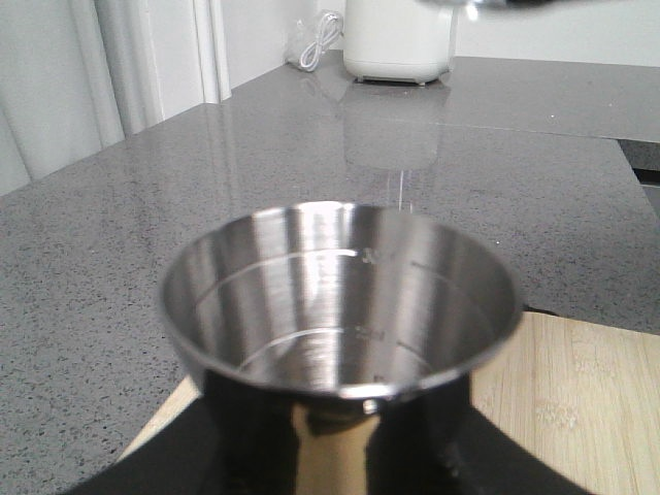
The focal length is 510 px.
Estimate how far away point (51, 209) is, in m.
0.496
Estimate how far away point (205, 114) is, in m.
0.796
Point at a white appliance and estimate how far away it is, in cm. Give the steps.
Position in the image: (397, 40)
Edge pixels: (344, 37), (449, 43)
Span in the image = sqrt((449 - 344)**2 + (43 - 37)**2) = 105 px
Real span ~ 20.0 cm
Depth = focal length * real span / span in the image = 510 * 20.0 / 105 = 97.1 cm
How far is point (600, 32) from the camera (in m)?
1.176
